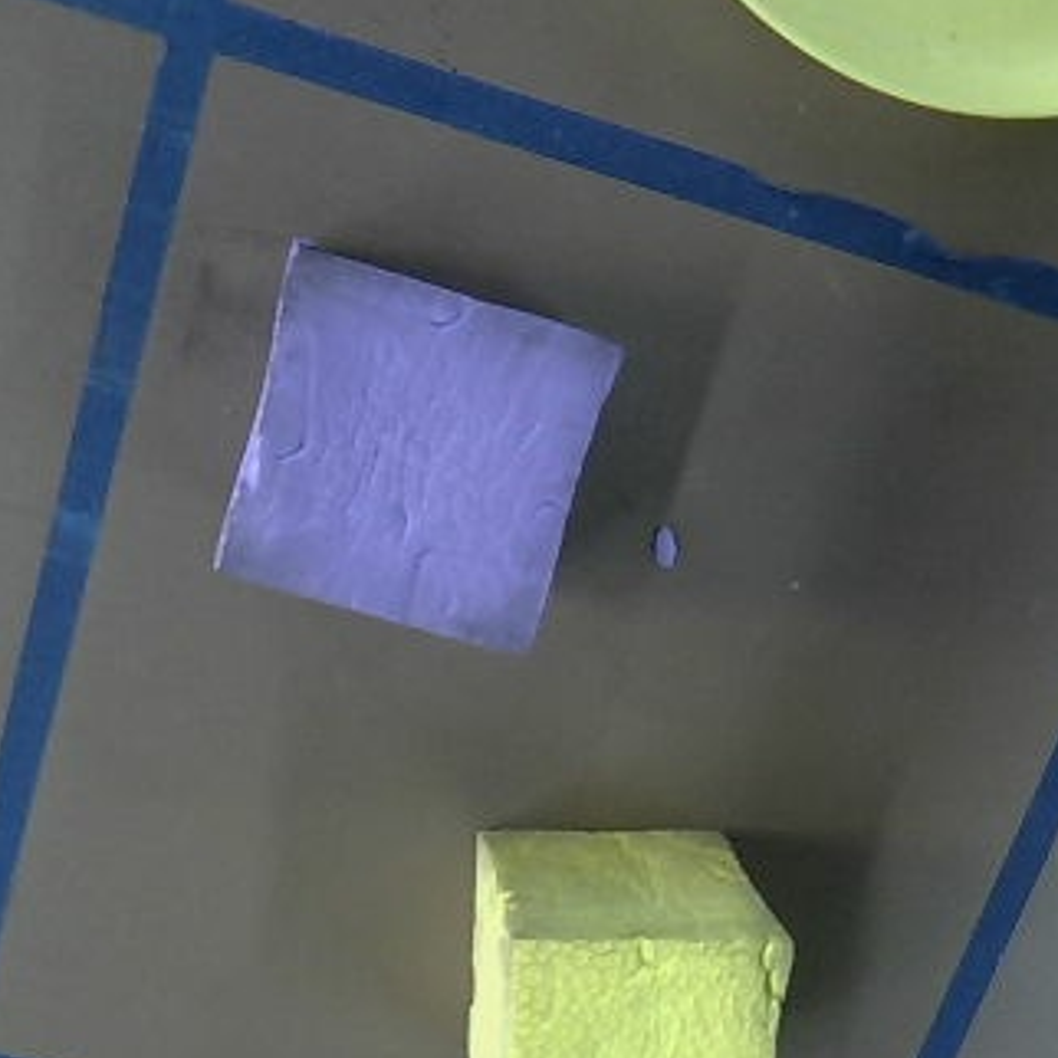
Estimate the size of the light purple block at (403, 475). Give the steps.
Physical size ≈ 5.8 cm
Edge pixels: (362, 611), (459, 294)
Size in the image = √((459 - 362)² + (611 - 294)²) = 332 px
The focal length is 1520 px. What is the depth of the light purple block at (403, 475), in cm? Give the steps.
Depth = focal length × physical size / size in the image = 1520 × 5.8 / 332 = 26.6 cm
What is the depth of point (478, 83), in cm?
30.5
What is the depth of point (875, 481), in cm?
33.7
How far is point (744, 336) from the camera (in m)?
0.32
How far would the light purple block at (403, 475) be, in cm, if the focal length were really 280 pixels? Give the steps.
Depth = focal length × physical size / size in the image = 280 × 5.8 / 332 = 4.9 cm
